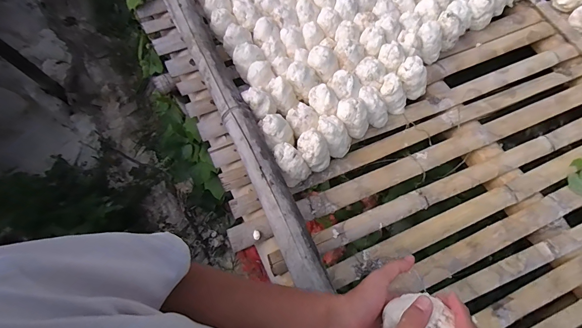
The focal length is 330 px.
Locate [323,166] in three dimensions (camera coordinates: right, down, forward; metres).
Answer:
(0.068, 0.005, 0.694)

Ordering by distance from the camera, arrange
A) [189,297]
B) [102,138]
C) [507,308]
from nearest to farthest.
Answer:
[189,297], [507,308], [102,138]

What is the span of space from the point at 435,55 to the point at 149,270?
80.9cm

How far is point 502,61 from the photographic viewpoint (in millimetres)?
861

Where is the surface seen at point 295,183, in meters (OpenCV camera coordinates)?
(0.010, 0.041, 0.691)

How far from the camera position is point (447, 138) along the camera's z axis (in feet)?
2.555

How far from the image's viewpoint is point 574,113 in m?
0.828

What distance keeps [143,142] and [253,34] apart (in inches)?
36.09

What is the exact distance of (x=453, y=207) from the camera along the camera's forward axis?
71.2 cm

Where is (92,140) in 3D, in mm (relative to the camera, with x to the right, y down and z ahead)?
(-878, -103, 1454)

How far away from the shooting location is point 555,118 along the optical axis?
0.809 m

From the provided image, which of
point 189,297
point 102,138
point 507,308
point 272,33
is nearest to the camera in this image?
point 189,297

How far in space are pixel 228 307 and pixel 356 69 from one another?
22.99 inches

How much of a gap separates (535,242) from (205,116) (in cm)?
76.7

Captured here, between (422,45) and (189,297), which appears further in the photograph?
(422,45)

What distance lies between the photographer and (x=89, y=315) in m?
0.198

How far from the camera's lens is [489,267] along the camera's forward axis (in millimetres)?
664

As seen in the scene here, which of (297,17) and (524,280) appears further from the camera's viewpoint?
(297,17)

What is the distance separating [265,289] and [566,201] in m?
0.710

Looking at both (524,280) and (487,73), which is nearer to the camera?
(524,280)

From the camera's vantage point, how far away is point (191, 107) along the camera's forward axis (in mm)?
759

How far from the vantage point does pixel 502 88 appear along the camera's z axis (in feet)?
2.730

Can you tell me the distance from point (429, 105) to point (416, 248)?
0.350 meters
